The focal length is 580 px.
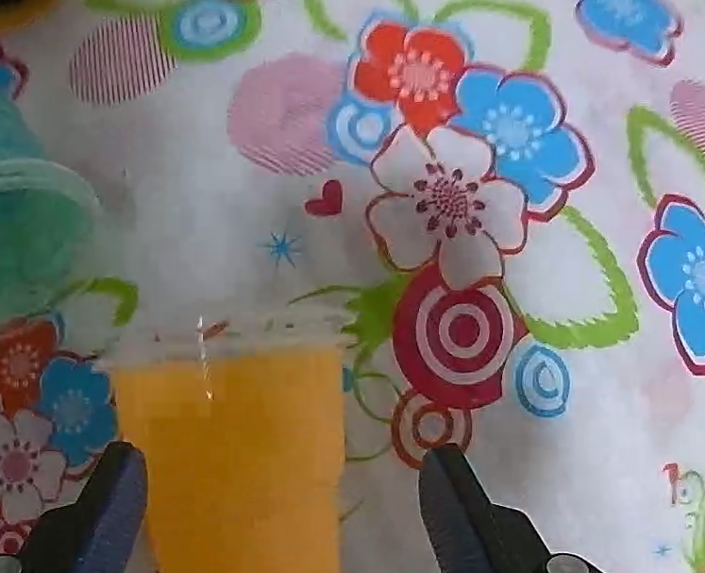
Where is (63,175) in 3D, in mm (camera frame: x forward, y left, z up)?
(161, 88, 35)

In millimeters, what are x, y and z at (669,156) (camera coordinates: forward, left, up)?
(258, -162, 66)

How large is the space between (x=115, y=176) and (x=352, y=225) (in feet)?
0.33

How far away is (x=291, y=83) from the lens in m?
0.24

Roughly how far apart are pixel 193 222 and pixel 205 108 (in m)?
0.06

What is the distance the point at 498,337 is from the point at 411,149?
0.279ft

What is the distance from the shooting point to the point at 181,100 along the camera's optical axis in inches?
9.31

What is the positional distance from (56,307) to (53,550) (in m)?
0.15

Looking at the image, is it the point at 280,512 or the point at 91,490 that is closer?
the point at 91,490

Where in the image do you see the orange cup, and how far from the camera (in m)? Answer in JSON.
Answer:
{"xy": [237, 465], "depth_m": 0.131}

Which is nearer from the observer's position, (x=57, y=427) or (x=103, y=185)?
(x=57, y=427)

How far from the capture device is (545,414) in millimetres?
206

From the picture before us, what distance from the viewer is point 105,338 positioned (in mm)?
199

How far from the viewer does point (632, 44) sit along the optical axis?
28.3 cm

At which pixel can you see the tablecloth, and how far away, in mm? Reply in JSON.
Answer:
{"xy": [617, 465], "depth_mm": 203}

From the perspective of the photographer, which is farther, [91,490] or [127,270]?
[127,270]

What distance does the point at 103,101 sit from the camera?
0.766 feet

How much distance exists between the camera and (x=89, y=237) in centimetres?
19.8

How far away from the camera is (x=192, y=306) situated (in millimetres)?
207
